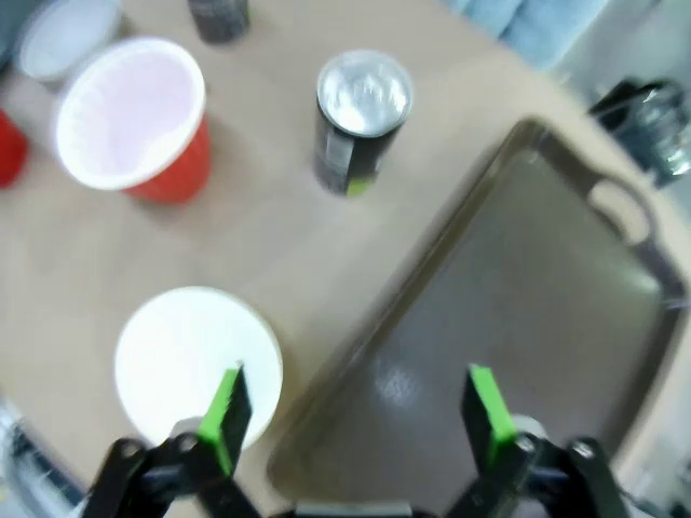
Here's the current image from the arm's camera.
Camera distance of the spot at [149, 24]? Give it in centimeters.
29.7cm from the camera.
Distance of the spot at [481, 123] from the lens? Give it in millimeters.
About 325mm.
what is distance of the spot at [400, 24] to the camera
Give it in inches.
Estimated at 12.9in.
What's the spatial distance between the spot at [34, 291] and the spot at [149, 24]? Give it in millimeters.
Close to 275mm.
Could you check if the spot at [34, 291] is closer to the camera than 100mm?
nope
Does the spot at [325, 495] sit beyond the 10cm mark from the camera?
yep
